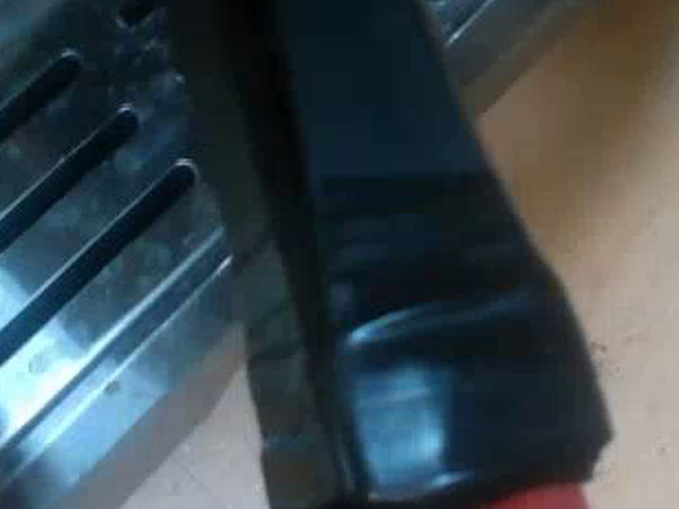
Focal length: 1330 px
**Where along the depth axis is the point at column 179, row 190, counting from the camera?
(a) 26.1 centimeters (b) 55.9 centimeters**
(a)

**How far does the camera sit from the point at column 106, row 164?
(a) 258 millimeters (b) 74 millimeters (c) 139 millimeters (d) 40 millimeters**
(a)

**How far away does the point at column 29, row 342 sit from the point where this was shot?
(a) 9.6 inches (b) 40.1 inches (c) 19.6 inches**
(a)

